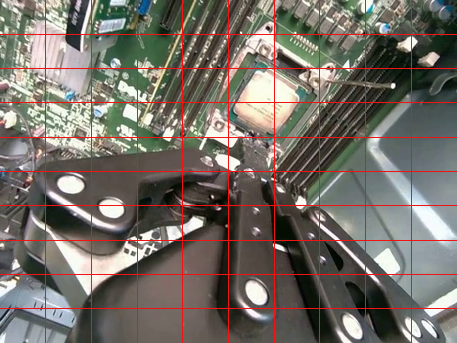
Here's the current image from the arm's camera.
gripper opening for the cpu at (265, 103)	43 mm
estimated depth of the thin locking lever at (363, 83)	172 mm
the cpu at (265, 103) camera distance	227 mm
